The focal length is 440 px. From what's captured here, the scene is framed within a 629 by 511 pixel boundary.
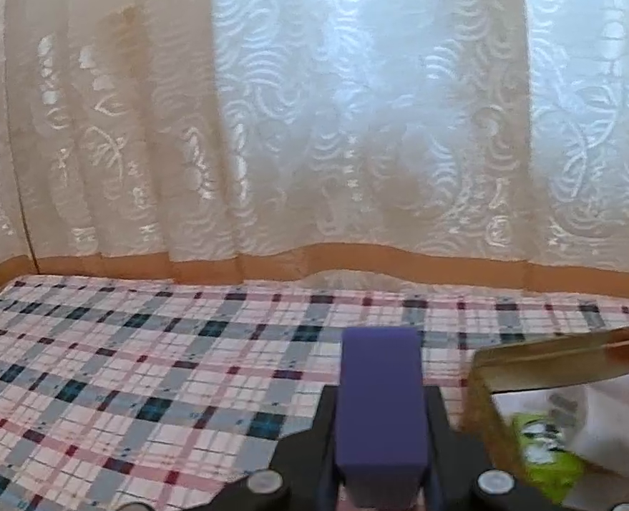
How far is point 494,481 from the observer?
7.1 centimetres

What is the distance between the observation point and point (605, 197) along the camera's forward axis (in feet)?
1.081

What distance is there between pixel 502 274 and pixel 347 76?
237mm

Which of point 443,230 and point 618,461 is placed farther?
point 443,230

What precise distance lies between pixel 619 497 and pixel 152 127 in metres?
0.463

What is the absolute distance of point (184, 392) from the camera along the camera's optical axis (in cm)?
29.5

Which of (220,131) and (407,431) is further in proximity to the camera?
(220,131)

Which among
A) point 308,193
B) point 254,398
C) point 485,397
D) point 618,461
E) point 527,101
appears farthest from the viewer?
point 308,193

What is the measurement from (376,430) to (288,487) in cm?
2.3

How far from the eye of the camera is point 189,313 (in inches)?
15.81

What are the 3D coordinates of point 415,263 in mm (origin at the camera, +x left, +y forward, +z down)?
(-96, 412, 7)

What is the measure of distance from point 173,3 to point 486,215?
343 mm

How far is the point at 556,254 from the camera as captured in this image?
1.221 feet

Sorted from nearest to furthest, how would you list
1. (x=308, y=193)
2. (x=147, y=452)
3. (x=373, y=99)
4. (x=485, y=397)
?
(x=485, y=397) → (x=147, y=452) → (x=373, y=99) → (x=308, y=193)

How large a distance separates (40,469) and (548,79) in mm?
481

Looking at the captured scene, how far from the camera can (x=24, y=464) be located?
0.222m

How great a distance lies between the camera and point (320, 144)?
1.300 ft

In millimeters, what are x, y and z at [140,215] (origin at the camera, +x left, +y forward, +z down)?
(190, 450, -46)

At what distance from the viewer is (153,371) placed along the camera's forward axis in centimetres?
32.1

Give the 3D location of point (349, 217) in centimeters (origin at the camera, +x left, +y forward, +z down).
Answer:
(-3.3, 42.2, -3.7)

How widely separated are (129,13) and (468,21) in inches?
12.42

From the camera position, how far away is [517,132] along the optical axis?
32.6 centimetres

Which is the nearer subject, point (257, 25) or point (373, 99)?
point (257, 25)
